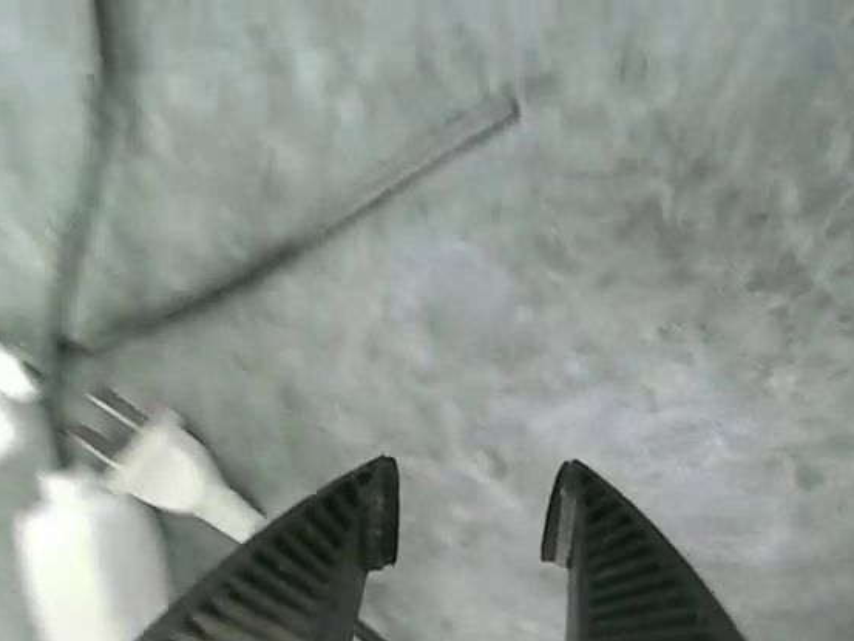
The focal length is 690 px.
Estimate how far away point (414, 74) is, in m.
0.15
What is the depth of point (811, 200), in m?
0.16
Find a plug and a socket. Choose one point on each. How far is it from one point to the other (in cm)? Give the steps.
Plug: at (179, 468), depth ~ 17.7 cm
Socket: at (77, 593), depth ~ 16.6 cm
Offset in the image plane ~ 3.5 cm
Depth offset = 17.7 - 16.6 = 1.1 cm
Distance = sqrt(offset in the image plane**2 + depth offset**2) = sqrt(3.5**2 + 1.1**2) = 3.7 cm
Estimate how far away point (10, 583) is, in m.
0.20
